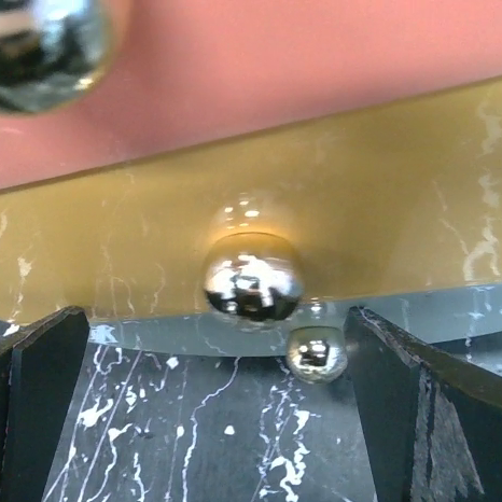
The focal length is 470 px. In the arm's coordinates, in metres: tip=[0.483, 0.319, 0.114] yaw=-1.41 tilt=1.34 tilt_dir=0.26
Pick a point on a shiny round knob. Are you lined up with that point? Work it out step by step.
Shiny round knob: at (250, 278)
Spot straight below the gripper: (212, 318)
Gap right in the picture ≈ 0.029 m
Gap up in the picture ≈ -0.010 m, ignoring height (the point only appears above the landing spot because of the viewpoint)
Picture right, in the arm's axes = (cos(yaw), sin(yaw)) = (cos(-1.41), sin(-1.41)) = (0.160, -0.987)
Picture up, in the arm's axes = (-sin(yaw), cos(yaw)) = (0.987, 0.160)
Move = gap right × picture right + gap up × picture up = 0.029 × (0.160, -0.987) + (-0.010) × (0.987, 0.160) = (-0.005, -0.030) m
Target = tip + move = (0.483, 0.319) + (-0.005, -0.030) = (0.478, 0.289) m
Length of the move = √((-0.005)² + (-0.030)²) = 0.030 m
Lined up (within 0.02 m)? 0.030 ≥ 0.02, so no
